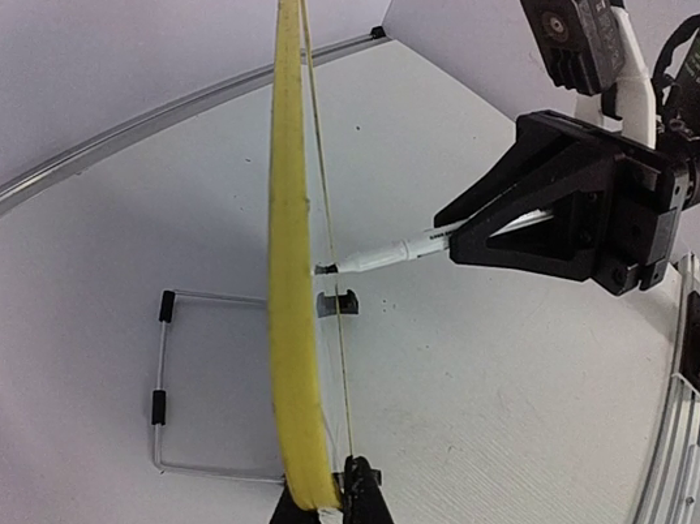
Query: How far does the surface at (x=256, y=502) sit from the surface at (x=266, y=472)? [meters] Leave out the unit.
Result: 0.025
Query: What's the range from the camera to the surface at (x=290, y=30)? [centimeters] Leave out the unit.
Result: 9.9
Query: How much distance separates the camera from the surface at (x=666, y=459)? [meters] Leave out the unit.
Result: 0.417
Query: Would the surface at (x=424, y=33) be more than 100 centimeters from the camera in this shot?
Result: No.
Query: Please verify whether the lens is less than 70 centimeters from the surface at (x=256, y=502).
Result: Yes.
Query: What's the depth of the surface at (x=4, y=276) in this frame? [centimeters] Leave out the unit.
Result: 31.7
